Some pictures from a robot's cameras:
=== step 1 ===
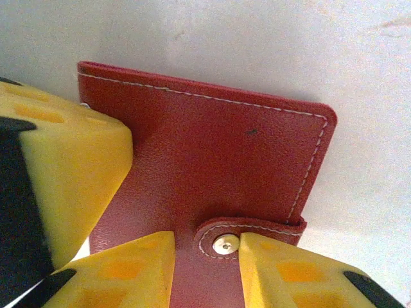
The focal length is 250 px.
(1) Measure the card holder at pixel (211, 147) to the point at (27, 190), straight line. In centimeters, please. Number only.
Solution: 5
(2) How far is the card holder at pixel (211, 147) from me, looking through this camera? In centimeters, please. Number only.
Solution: 8
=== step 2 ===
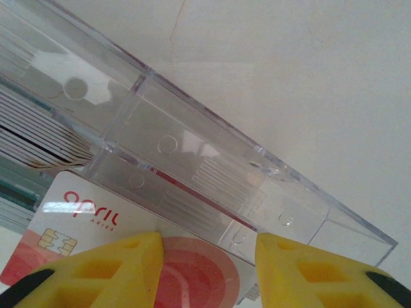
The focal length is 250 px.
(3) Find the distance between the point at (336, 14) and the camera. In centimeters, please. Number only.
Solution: 17
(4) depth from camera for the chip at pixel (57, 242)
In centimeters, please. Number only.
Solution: 9
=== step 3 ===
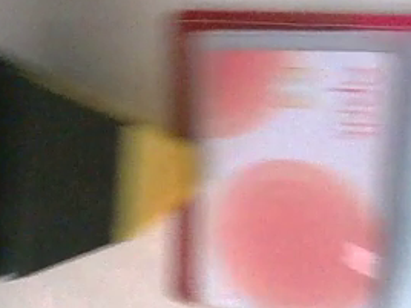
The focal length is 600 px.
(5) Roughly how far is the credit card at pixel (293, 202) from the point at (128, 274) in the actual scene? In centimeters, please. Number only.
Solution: 9
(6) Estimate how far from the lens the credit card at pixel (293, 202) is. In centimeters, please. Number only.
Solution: 19
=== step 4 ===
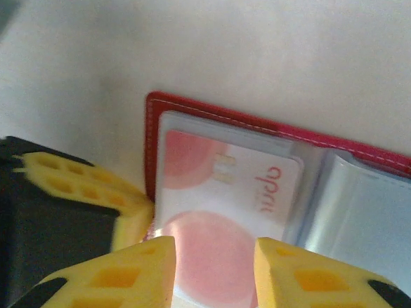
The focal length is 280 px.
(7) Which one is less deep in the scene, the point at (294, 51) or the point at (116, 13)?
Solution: point at (294, 51)
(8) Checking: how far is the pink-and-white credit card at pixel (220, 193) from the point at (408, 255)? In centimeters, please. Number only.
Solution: 7
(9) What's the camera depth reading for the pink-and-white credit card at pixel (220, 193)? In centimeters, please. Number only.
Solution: 11
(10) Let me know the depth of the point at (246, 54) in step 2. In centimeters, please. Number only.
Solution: 16
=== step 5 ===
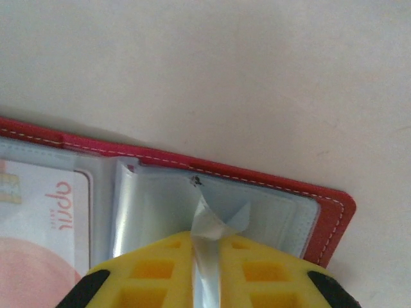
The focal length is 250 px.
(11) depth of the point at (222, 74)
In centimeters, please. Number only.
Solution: 7
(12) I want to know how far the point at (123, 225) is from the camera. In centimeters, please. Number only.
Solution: 9
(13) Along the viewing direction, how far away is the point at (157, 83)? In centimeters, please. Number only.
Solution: 8
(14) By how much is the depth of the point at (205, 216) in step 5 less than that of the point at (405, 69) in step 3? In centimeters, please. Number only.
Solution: 8
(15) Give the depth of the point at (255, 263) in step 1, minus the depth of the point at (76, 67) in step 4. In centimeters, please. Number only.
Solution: -7
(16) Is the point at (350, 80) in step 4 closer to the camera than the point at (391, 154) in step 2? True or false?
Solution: true
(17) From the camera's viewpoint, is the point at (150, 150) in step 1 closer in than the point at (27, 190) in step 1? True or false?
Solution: false
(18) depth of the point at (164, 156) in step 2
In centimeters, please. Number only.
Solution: 16
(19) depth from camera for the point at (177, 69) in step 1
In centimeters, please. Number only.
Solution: 8
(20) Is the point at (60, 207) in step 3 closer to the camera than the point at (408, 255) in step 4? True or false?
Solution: false
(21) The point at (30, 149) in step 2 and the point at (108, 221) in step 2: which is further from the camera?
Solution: point at (108, 221) in step 2
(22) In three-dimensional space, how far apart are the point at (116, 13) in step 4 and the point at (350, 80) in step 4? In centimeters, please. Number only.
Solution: 10
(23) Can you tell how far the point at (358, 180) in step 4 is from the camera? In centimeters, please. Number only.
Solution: 9
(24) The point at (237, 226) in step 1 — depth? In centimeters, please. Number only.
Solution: 9
